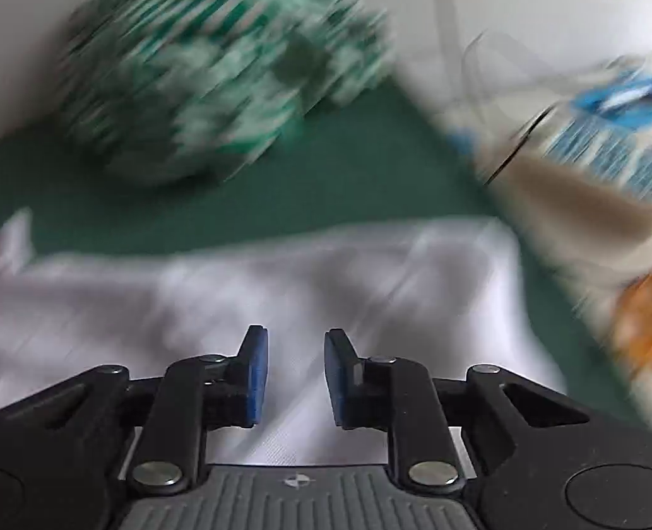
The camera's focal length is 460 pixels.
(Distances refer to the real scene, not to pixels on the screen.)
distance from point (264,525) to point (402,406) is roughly 36 mm
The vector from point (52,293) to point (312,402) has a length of 156 mm.
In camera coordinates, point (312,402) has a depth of 167 mm.
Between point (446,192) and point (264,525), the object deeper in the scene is point (446,192).
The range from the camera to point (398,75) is 328 mm.
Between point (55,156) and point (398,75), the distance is 309 mm.
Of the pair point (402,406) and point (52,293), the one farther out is point (52,293).
